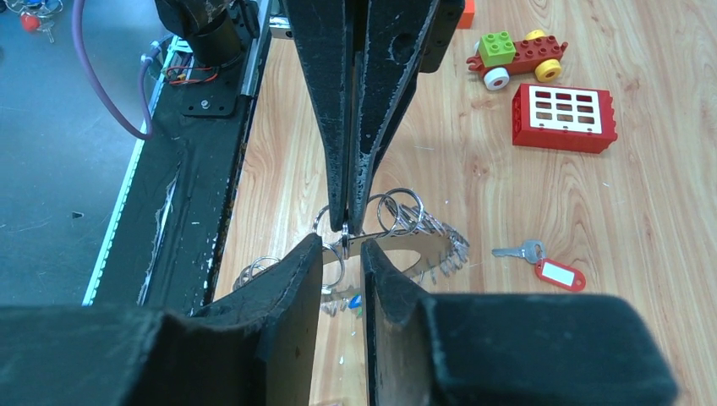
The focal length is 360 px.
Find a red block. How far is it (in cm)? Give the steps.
Pixel: (563, 116)
Edge pixels: (562, 149), (567, 87)
Size in the image = √((567 − 562)² + (149 − 87)²) = 62 px
Physical size ≈ 6.9 cm
Depth = focal length × physical size / size in the image = 360 × 6.9 / 62 = 40.1 cm
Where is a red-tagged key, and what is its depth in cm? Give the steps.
Pixel: (554, 272)
Edge pixels: (535, 265), (585, 284)
Size in the image = √((585 − 535)² + (284 − 265)²) = 53 px
Physical size ≈ 5.0 cm
Depth = focal length × physical size / size in the image = 360 × 5.0 / 53 = 34.0 cm
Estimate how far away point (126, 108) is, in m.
0.469
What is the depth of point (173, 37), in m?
0.514
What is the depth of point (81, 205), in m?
0.419
